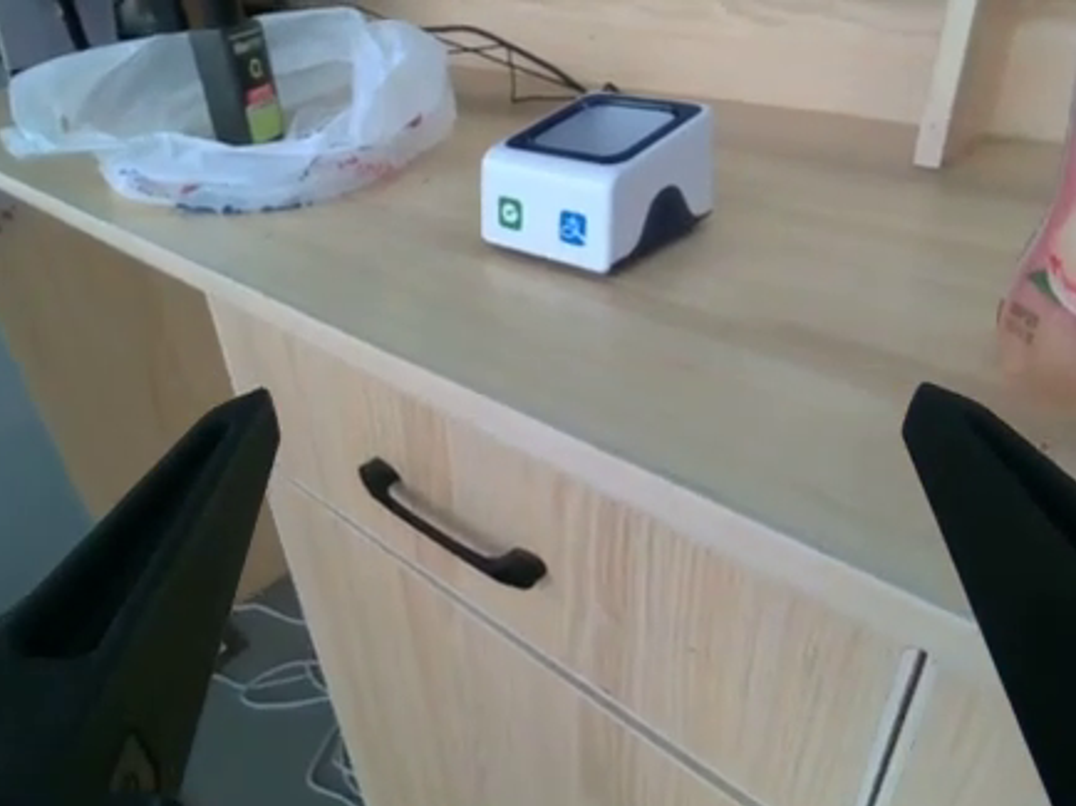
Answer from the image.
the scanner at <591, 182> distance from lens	0.418m
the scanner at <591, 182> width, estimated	0.136m
